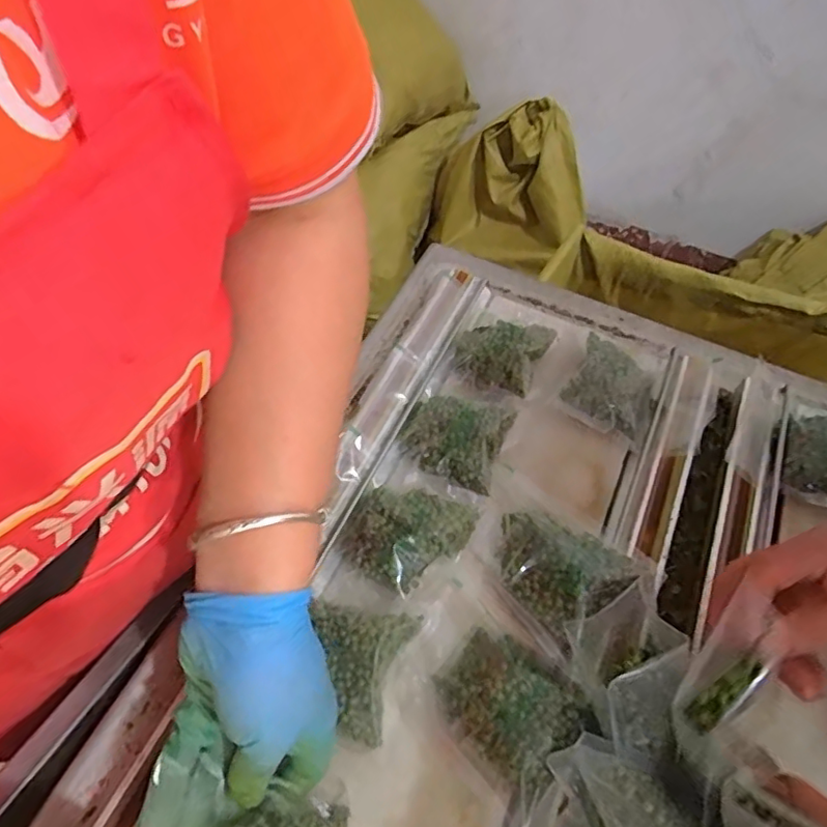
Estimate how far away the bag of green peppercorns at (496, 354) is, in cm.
50.3
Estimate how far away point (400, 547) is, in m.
0.399
